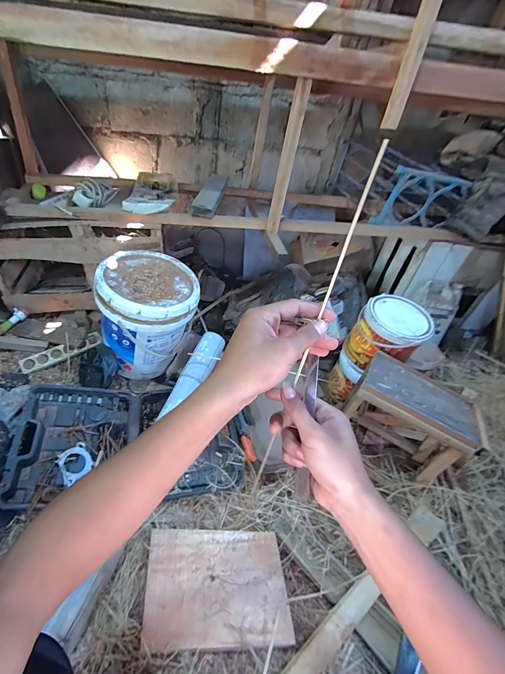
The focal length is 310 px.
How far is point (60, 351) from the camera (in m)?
1.06
